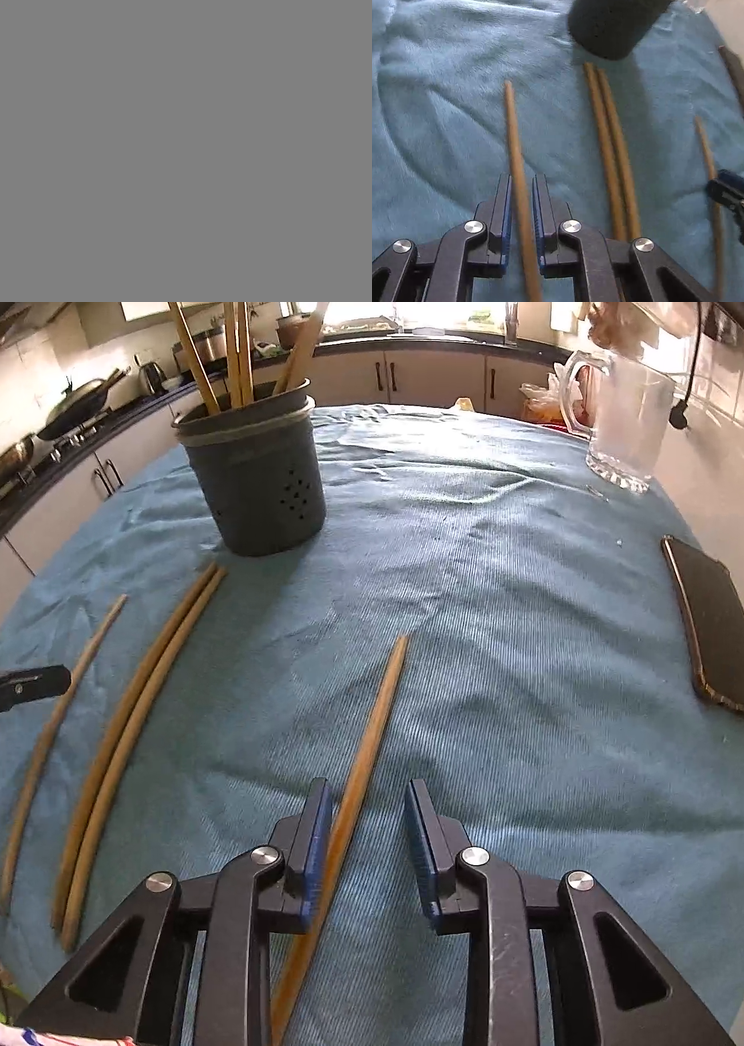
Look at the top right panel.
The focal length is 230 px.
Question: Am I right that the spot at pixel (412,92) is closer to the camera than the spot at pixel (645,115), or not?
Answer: Yes

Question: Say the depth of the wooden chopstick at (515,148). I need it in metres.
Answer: 0.147

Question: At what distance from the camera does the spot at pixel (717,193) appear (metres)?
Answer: 0.189

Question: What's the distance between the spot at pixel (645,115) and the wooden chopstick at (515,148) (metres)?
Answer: 0.122

